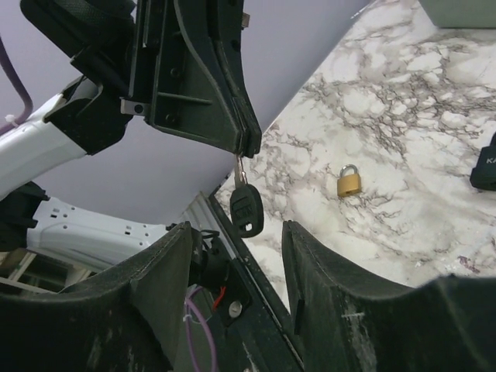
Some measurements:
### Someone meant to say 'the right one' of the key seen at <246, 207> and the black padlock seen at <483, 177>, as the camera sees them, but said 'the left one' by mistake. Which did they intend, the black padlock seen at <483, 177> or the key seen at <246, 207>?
the black padlock

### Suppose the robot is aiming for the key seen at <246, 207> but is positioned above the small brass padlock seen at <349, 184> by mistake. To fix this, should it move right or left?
left

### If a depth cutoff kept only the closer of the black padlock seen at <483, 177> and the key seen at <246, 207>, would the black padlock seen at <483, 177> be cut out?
yes

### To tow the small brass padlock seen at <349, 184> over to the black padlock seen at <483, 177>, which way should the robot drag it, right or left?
right

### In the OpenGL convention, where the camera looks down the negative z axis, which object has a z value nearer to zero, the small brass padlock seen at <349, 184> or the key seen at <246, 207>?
the key

